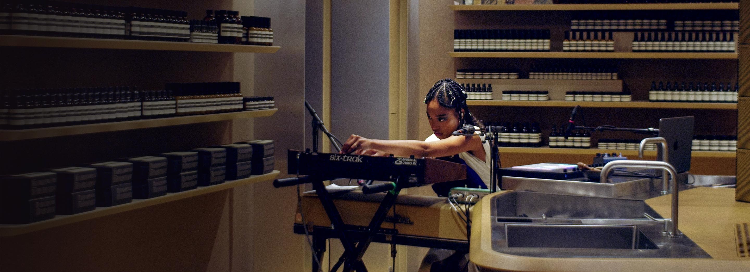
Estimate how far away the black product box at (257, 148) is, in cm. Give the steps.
Edge pixels: (235, 142), (274, 154)
Real size ≈ 20.4 cm
Size in pixels = √((274 - 235)² + (154 - 142)²) = 41 px
Focal length ≈ 680 px
Depth = focal length · real size / size in pixels = 680 · 20.4 / 41 = 338.3 cm
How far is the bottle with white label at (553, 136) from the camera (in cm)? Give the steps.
Edge pixels: (553, 124), (553, 147)
Real size ≈ 19.5 cm
Size in pixels = 147 - 124 = 23 px
Depth = focal length · real size / size in pixels = 680 · 19.5 / 23 = 576.5 cm
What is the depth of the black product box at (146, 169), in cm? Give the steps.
Edge pixels: (124, 160), (166, 175)
Real size ≈ 17.9 cm
Size in pixels = √((166 - 124)² + (175 - 160)²) = 45 px
Depth = focal length · real size / size in pixels = 680 · 17.9 / 45 = 270.5 cm
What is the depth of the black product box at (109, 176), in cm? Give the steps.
Edge pixels: (87, 165), (131, 182)
Real size ≈ 17.8 cm
Size in pixels = √((131 - 87)² + (182 - 165)²) = 47 px
Depth = focal length · real size / size in pixels = 680 · 17.8 / 47 = 257.5 cm
